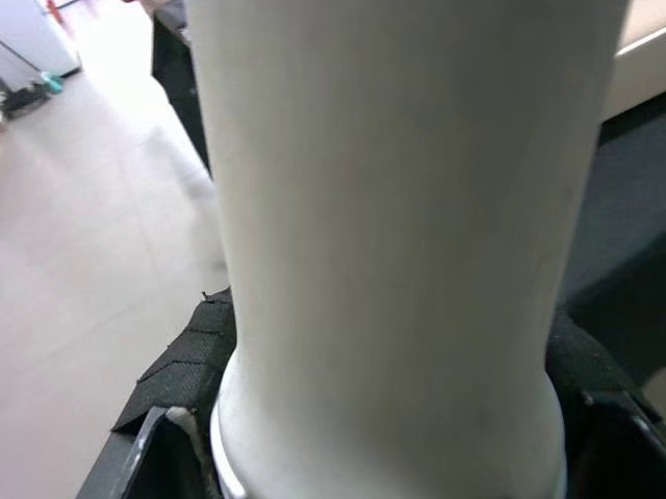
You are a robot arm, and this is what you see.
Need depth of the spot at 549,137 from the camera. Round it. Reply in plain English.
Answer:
Approximately 5 centimetres.
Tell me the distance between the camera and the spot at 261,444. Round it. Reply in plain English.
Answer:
It's roughly 6 centimetres from the lens.
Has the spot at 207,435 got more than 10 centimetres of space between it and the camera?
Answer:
no
